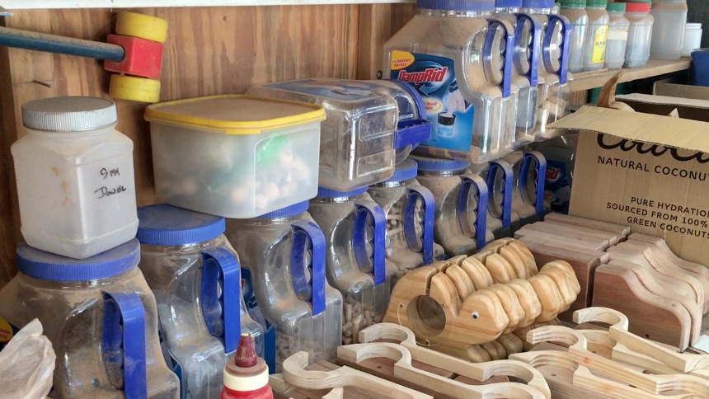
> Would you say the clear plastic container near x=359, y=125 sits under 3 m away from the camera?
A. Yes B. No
A
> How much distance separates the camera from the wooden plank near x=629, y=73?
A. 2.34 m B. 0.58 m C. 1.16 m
A
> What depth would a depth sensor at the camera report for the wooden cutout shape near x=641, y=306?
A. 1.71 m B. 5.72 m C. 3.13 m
A
